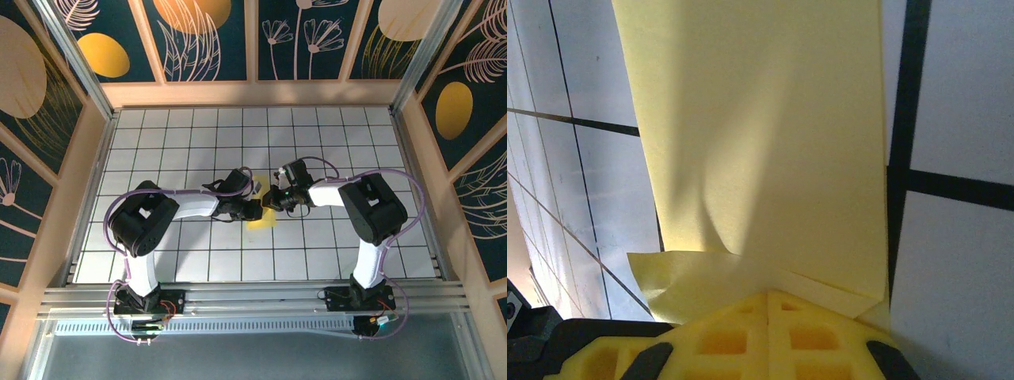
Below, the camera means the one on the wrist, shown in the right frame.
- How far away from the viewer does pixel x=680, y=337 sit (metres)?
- ~0.066 m
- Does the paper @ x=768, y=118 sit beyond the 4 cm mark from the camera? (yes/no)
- yes
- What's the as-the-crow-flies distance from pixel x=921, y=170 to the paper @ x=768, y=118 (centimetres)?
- ~3.7 cm
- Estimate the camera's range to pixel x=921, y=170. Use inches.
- ~2.2 in
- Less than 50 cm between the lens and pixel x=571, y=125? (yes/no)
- yes
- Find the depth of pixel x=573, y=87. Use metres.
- ~0.178 m
